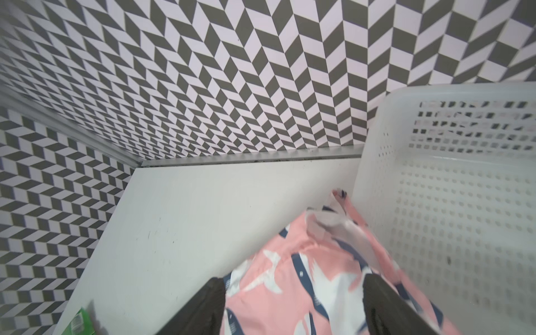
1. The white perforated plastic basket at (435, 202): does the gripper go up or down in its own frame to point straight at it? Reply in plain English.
You'd move down.
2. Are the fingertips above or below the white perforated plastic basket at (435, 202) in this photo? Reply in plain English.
The fingertips appear below the white perforated plastic basket at (435, 202) in the photo.
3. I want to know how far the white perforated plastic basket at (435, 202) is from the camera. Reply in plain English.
I'd say 269 millimetres.
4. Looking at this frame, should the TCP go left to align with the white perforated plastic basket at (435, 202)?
no
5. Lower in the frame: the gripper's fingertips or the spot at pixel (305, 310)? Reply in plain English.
In the frame, the spot at pixel (305, 310) appears lower than the gripper's fingertips.
